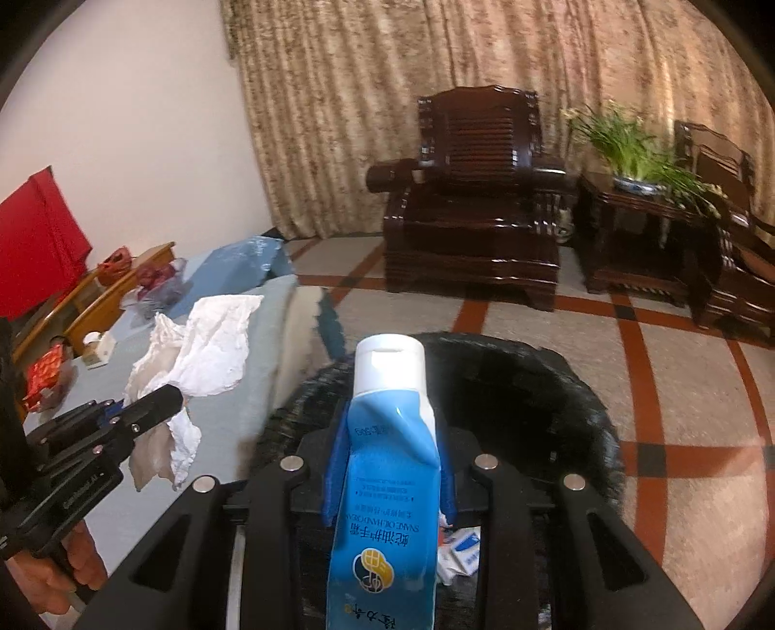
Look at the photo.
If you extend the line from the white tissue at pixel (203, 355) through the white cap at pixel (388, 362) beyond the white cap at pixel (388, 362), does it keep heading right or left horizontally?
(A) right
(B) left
A
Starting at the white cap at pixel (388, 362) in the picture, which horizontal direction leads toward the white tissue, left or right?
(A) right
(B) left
B
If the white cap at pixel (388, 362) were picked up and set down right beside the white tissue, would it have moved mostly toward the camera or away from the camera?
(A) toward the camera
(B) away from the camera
B
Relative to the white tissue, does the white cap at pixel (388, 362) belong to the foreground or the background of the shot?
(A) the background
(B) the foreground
B
